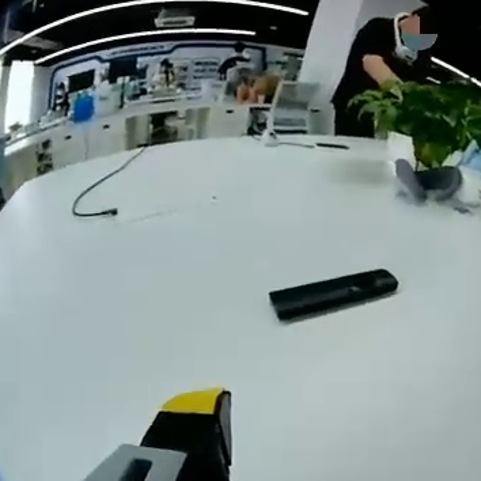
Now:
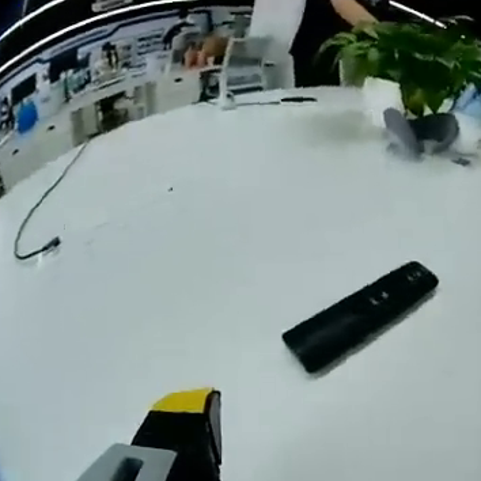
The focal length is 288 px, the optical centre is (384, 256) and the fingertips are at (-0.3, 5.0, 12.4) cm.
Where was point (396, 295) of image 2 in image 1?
[364, 290]
